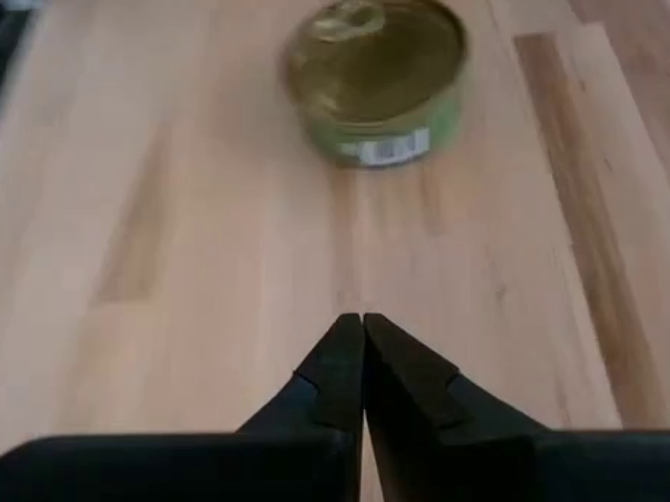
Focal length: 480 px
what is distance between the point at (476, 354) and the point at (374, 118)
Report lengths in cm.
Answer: 10.8 centimetres
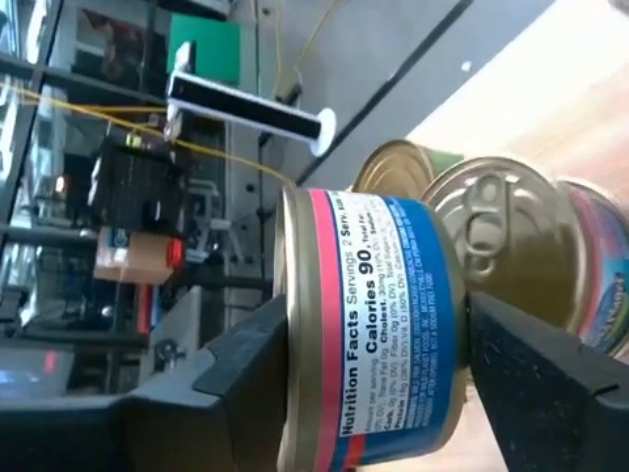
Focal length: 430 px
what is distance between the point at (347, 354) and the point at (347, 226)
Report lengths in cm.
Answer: 2.9 centimetres
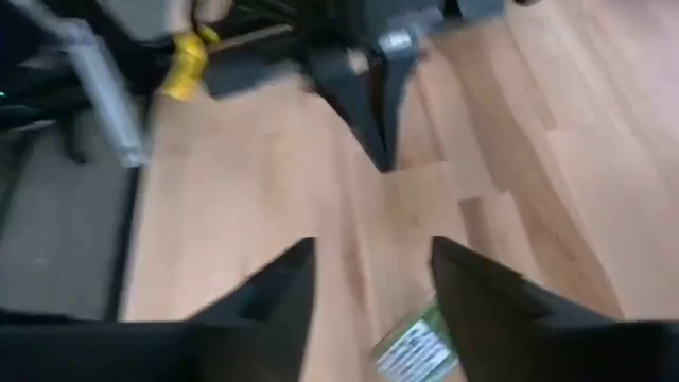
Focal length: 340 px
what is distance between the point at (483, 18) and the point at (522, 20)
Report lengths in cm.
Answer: 20.3 centimetres
